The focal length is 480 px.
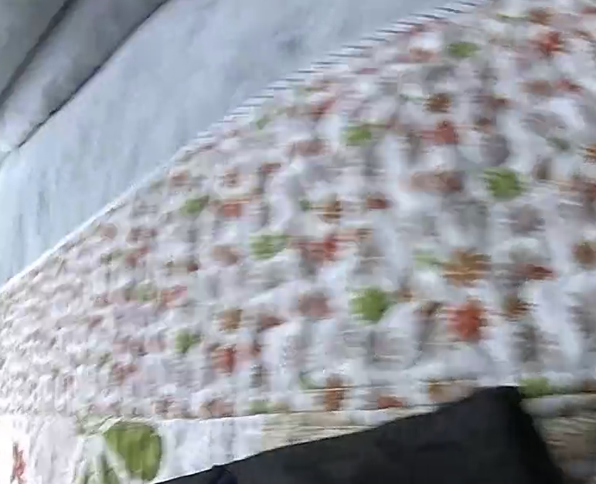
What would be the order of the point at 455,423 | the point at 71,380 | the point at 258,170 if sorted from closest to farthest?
the point at 455,423 < the point at 258,170 < the point at 71,380

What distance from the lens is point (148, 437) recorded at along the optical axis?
0.625 feet

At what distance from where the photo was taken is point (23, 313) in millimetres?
421

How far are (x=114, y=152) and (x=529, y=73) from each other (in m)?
0.327

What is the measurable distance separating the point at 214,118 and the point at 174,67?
0.440 ft

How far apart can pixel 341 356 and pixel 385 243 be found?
0.037 m

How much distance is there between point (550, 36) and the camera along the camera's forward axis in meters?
0.138

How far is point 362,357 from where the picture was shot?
133 millimetres

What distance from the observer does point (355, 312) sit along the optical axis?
141mm

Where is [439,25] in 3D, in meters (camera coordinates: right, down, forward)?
(0.051, -0.091, 0.175)

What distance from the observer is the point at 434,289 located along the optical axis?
127 millimetres

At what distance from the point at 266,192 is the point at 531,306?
11.9 cm

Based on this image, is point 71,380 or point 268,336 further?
point 71,380

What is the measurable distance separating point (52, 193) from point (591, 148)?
0.521 metres

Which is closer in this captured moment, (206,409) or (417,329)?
(417,329)

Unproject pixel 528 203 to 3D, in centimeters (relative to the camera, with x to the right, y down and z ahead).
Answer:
(6.2, -1.2, 11.9)

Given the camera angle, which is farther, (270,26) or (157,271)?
(270,26)

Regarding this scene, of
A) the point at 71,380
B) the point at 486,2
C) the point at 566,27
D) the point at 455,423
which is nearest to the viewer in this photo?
the point at 455,423

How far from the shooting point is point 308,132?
19.5cm

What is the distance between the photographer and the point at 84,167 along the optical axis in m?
0.424

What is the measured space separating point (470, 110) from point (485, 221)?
0.043 metres

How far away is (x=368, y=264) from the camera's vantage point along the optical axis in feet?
0.477

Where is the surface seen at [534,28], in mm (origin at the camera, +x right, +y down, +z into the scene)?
(78, -82, 144)
